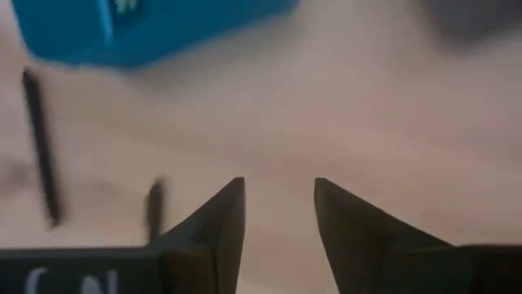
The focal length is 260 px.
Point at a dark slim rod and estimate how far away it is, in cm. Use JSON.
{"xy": [29, 82], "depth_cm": 23.8}
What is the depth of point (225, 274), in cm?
6.4
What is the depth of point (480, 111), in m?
0.184
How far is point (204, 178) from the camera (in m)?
0.220
